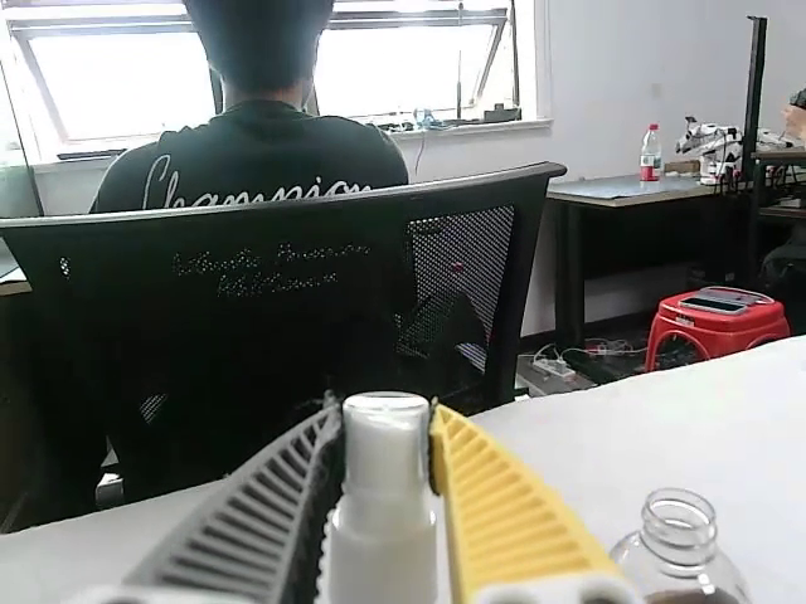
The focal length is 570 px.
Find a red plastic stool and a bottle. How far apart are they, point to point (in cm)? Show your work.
Red plastic stool: pixel (718, 334), depth: about 132.6 cm
Bottle: pixel (650, 154), depth: about 173.3 cm
Difference across the image: about 52.6 cm
Depth difference = 173.3 - 132.6 = 40.7 cm
Distance = sqrt(difference across the image^2 + depth difference^2) = sqrt(52.6^2 + 40.7^2) = 66.5 cm
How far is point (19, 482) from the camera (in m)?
1.214
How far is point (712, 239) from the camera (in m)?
2.017
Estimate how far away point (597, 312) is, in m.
2.111
